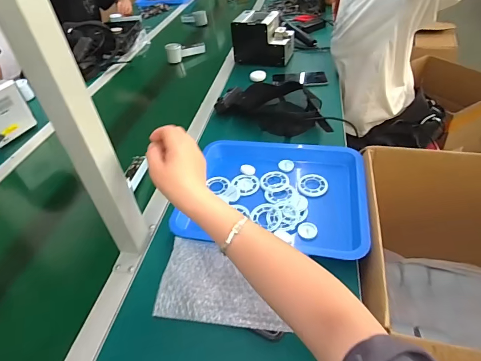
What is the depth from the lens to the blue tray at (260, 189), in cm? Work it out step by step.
Opposite edges: (169, 218), (371, 244)
Physical size across the line of sight ≈ 39.0 cm
Apparent size = √((371 - 169)² + (244 - 218)²) = 204 px
Focal length ≈ 330 px
Depth = focal length × physical size / apparent size = 330 × 39.0 / 204 = 63.1 cm
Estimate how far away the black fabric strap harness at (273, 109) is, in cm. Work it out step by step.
Opposite edges: (215, 111), (321, 106)
Physical size across the line of sight ≈ 27.5 cm
Apparent size = √((321 - 215)² + (111 - 106)²) = 106 px
Depth = focal length × physical size / apparent size = 330 × 27.5 / 106 = 85.6 cm
